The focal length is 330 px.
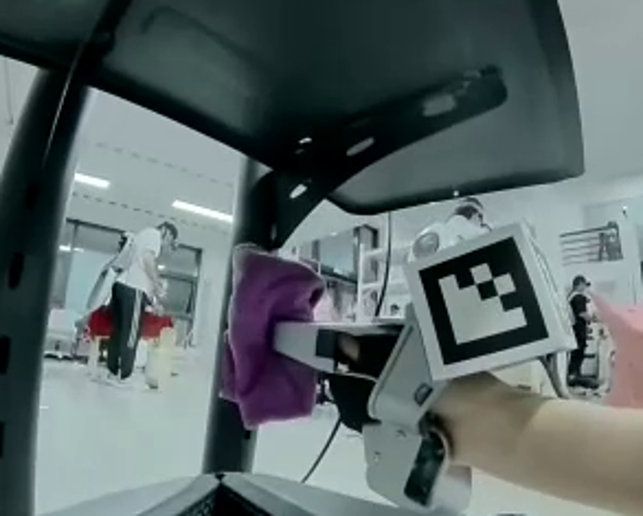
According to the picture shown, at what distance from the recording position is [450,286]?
0.174 meters

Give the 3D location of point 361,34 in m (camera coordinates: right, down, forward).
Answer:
(0.030, -0.131, 0.189)

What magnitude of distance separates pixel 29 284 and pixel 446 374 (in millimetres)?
232

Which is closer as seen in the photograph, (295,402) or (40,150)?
(40,150)

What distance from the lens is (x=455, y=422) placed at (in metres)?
0.179

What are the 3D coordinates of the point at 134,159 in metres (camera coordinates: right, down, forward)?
(-2.369, -1.414, 3.910)

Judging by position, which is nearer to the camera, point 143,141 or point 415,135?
point 415,135

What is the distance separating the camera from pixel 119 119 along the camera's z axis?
3.165 m

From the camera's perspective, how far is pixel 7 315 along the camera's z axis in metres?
0.127

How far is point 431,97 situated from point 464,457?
0.230 meters

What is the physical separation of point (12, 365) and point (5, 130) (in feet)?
15.845

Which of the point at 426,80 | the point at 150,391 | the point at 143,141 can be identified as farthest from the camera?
the point at 143,141

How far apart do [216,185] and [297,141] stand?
480.3 centimetres

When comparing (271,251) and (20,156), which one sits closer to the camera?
(20,156)

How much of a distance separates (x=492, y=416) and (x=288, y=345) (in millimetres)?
141

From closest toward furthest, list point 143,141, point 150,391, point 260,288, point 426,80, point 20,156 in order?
1. point 20,156
2. point 426,80
3. point 260,288
4. point 150,391
5. point 143,141

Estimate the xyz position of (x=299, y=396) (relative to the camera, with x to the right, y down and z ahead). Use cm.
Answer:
(-1.3, 10.9, 25.1)

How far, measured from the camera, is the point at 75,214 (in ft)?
14.511

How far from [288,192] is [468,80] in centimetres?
17.3

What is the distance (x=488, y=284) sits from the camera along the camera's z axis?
166mm

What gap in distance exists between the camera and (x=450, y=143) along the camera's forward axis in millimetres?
292

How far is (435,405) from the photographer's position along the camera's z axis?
0.184 metres

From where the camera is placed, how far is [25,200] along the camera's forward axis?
0.480 ft
